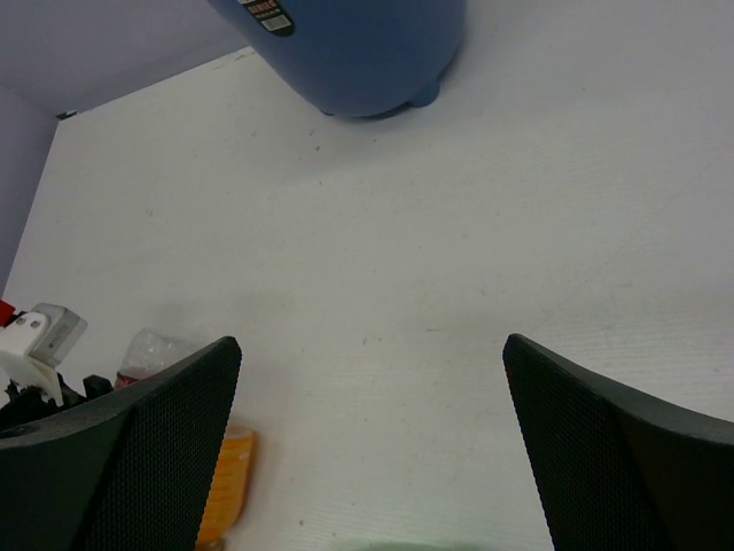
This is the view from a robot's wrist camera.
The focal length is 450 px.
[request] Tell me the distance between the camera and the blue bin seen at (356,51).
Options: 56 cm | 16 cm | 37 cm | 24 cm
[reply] 37 cm
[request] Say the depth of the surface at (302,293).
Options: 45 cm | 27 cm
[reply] 45 cm
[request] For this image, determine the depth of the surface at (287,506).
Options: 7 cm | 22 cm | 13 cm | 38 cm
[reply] 38 cm
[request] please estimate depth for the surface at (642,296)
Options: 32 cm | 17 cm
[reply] 32 cm
